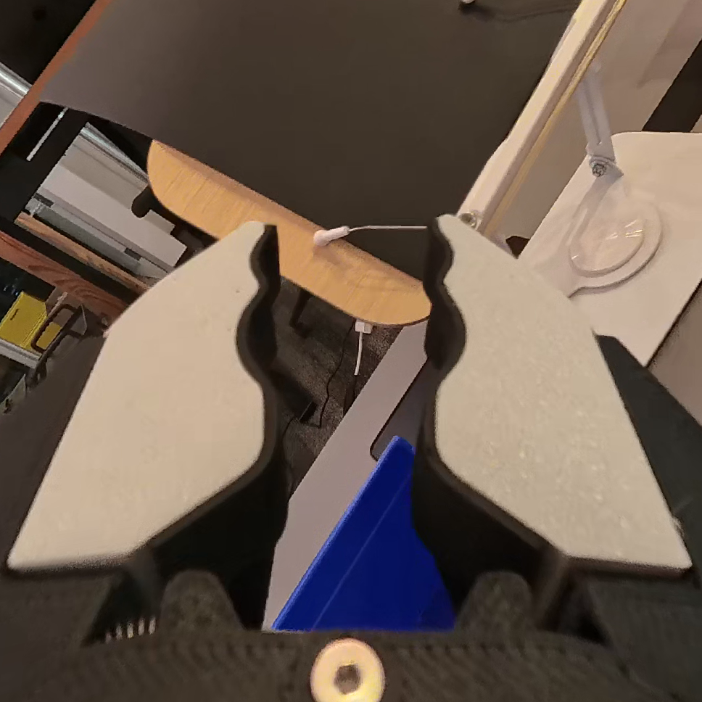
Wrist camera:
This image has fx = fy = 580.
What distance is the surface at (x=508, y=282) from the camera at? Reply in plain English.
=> The depth is 10.2 centimeters.
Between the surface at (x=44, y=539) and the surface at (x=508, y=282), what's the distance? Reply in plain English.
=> Best guess: 7.8 centimeters.
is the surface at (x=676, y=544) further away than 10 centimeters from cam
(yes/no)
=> no
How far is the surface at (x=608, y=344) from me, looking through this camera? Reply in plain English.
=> It's roughly 9.1 centimeters from the lens.
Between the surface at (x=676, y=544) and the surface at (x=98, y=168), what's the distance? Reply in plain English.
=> They're about 445.5 centimeters apart.
